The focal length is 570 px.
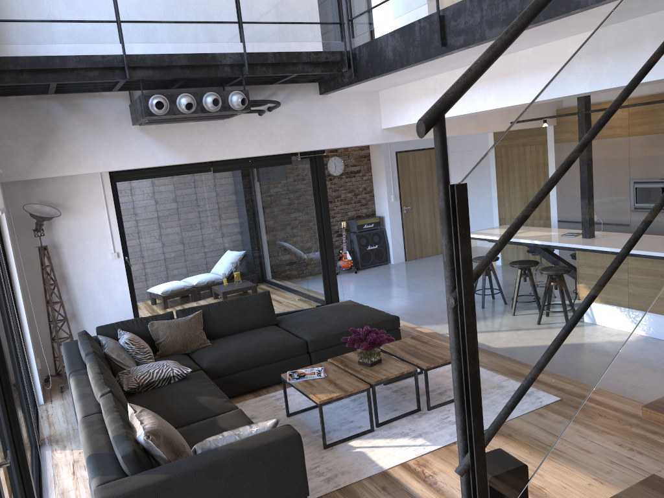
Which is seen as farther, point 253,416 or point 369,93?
point 369,93

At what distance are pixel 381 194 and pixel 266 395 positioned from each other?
6.75m

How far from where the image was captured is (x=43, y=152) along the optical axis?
5.36 m

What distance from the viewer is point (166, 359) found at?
16.3 ft

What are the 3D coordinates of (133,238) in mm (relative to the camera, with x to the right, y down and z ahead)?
(-2420, -238, 7000)

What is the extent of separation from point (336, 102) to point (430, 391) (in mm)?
3656

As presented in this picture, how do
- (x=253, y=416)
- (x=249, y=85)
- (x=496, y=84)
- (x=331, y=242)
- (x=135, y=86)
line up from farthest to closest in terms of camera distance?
(x=331, y=242) > (x=249, y=85) > (x=135, y=86) > (x=496, y=84) > (x=253, y=416)

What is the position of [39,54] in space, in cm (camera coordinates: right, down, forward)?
(-286, -198, 561)

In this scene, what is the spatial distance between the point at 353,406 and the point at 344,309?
159 centimetres

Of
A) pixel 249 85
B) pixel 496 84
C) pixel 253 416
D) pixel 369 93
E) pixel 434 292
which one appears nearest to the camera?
pixel 253 416

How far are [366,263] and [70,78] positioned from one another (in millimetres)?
6955

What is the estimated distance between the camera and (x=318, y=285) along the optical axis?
7.53m

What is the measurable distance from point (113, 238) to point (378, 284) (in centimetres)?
468

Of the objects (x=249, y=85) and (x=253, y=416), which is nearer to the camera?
(x=253, y=416)

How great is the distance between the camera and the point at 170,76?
17.0 feet

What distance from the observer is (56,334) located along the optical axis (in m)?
5.62

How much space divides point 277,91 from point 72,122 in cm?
215

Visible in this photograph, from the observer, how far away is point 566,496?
312 cm

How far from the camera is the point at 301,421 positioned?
4.36 m

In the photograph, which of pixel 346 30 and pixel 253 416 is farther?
pixel 346 30

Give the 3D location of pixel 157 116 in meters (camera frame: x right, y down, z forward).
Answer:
(-1.55, -1.26, 5.14)

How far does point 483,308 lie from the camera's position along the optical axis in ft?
3.77

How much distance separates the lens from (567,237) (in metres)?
1.24
